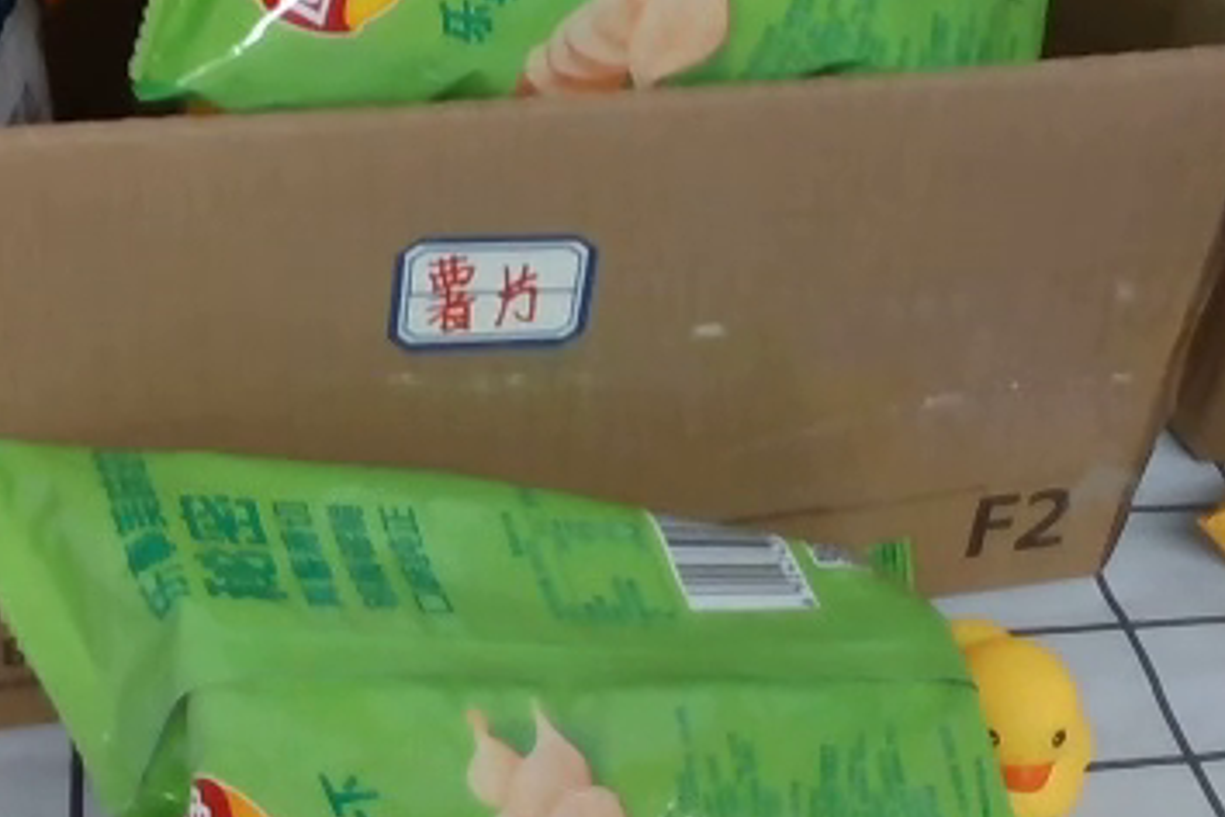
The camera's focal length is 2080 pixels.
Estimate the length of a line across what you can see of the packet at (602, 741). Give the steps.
Real size ≈ 16.4 cm
Opposite edges: (93, 783), (976, 711)
Size in the image = sqrt((976 - 93)^2 + (783 - 711)^2) = 886 px
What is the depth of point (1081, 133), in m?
0.415
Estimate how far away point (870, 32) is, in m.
0.406
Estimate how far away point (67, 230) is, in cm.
36.2
